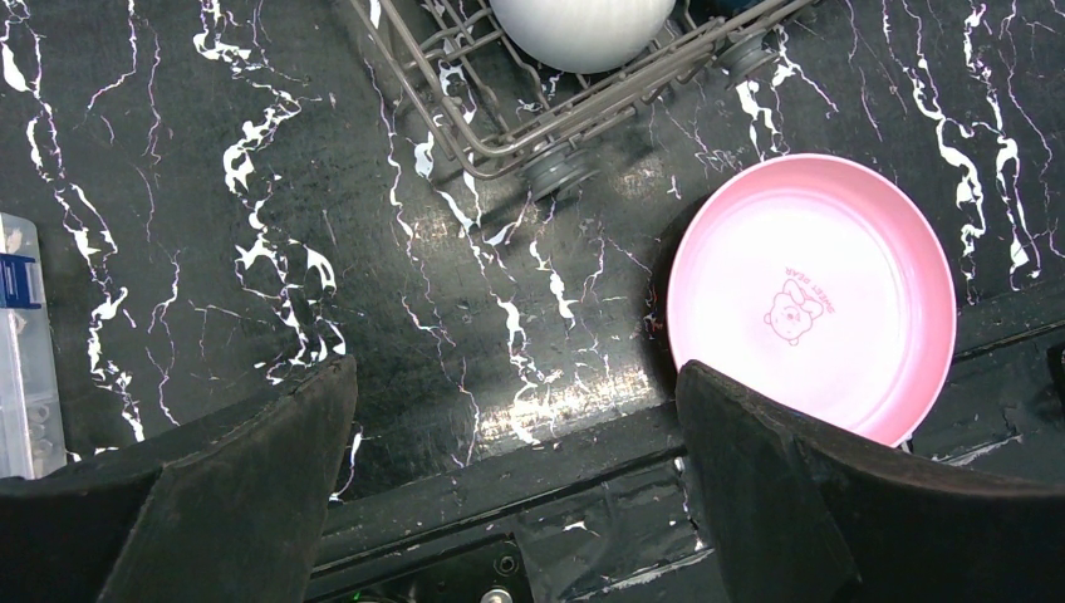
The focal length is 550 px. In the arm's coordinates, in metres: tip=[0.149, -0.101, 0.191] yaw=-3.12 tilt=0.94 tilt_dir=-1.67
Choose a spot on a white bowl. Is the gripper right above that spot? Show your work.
White bowl: at (582, 37)
Where the gripper would land: (470, 351)
Error right in the image ≈ 0.057 m
Error up in the image ≈ 0.175 m
Image right, in the arm's axes = (cos(yaw), sin(yaw)) = (cos(-3.12), sin(-3.12)) = (-1.000, -0.022)
Image up, in the arm's axes = (-sin(yaw), cos(yaw)) = (0.022, -1.000)
Move = error right × image right + error up × image up = 0.057 × (-1.000, -0.022) + 0.175 × (0.022, -1.000) = (-0.053, -0.176) m
Target = tip + move = (0.149, -0.101) + (-0.053, -0.176) = (0.096, -0.277) m
Length of the move = √((-0.053)² + (-0.176)²) = 0.184 m
Lined up (within 0.02 m)? 0.184 ≥ 0.02, so no
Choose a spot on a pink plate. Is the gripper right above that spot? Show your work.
Pink plate: at (811, 302)
Where the gripper would land: (470, 351)
Error right in the image ≈ 0.225 m
Error up in the image ≈ 0.032 m
Image right, in the arm's axes = (cos(yaw), sin(yaw)) = (cos(-3.12), sin(-3.12)) = (-1.000, -0.022)
Image up, in the arm's axes = (-sin(yaw), cos(yaw)) = (0.022, -1.000)
Move = error right × image right + error up × image up = 0.225 × (-1.000, -0.022) + 0.032 × (0.022, -1.000) = (-0.224, -0.037) m
Target = tip + move = (0.149, -0.101) + (-0.224, -0.037) = (-0.075, -0.138) m
Length of the move = √((-0.224)² + (-0.037)²) = 0.227 m
Lined up (within 0.02 m)? 0.227 ≥ 0.02, so no
